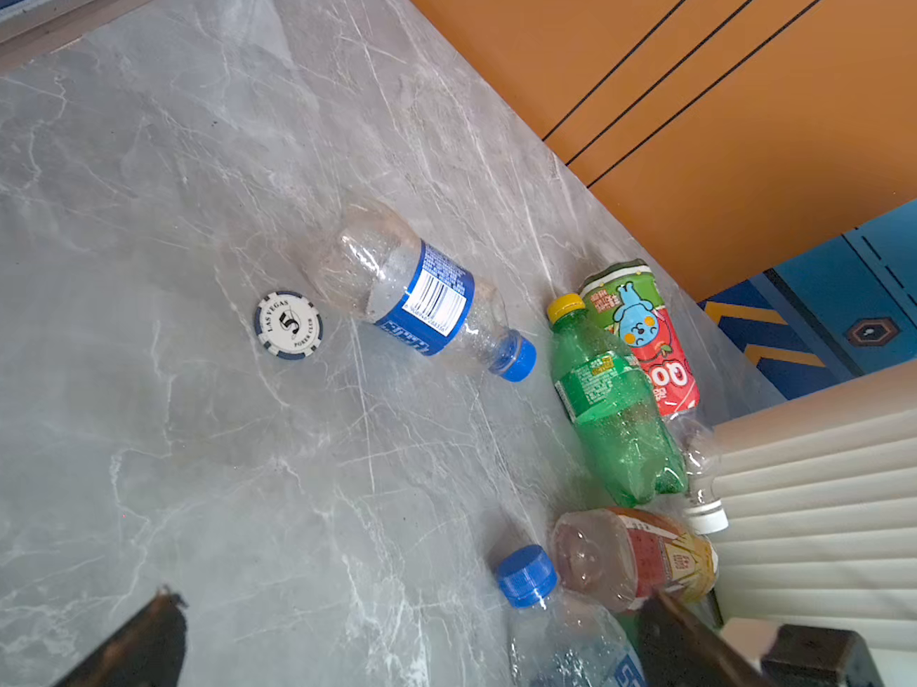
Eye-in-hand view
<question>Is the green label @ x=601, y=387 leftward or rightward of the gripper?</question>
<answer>Right.</answer>
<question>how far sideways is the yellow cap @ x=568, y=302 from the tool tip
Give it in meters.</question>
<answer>0.131 m to the right.</answer>
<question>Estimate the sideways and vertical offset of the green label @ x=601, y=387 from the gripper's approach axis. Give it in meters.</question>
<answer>0.140 m to the right, then 0.087 m down.</answer>
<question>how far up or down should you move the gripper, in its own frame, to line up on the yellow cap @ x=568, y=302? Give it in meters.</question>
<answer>0.052 m down.</answer>
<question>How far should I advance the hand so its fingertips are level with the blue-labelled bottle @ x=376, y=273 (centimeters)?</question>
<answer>18.5 cm.</answer>
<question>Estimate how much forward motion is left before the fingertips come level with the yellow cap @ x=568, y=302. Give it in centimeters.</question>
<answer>30.1 cm.</answer>
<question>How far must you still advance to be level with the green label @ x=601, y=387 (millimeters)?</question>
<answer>232 mm.</answer>
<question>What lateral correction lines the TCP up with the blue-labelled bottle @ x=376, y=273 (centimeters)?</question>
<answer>1.7 cm to the left.</answer>
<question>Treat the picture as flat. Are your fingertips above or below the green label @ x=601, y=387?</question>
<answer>Below.</answer>
